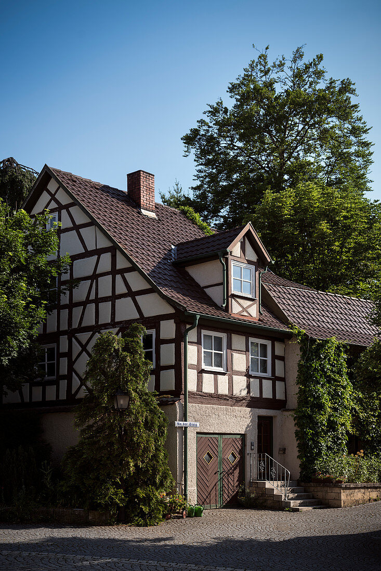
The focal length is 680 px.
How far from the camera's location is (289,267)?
35.3 m

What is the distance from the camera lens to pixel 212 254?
20.0 metres

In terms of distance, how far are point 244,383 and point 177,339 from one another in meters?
3.02

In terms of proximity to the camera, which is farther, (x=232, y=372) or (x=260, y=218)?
(x=260, y=218)

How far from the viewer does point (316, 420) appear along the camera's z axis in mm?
20234

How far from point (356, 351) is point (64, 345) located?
970 cm

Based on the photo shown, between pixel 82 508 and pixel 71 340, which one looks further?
pixel 71 340

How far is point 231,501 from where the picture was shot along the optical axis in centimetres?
1897

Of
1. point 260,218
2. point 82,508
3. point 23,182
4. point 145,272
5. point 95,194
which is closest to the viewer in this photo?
point 82,508

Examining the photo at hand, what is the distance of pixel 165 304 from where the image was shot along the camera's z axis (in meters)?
18.5

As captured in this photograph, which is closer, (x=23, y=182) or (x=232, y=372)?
(x=232, y=372)

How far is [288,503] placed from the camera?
1809cm

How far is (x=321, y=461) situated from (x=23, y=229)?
11137mm

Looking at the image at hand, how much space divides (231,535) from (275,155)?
2810 cm

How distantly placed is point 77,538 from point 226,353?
25.2 feet

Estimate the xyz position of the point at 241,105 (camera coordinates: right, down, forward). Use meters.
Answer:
(3.01, -10.53, 39.50)

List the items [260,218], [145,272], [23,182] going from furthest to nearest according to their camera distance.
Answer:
[260,218]
[23,182]
[145,272]

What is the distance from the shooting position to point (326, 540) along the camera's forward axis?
13109 millimetres

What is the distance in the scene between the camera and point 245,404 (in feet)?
64.8

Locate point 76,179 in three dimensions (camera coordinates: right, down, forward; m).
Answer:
(-3.94, -3.66, 23.25)

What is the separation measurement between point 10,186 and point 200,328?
1228 centimetres

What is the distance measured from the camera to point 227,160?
40.1m

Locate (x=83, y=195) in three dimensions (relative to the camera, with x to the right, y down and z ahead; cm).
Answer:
(-350, -293, 2206)
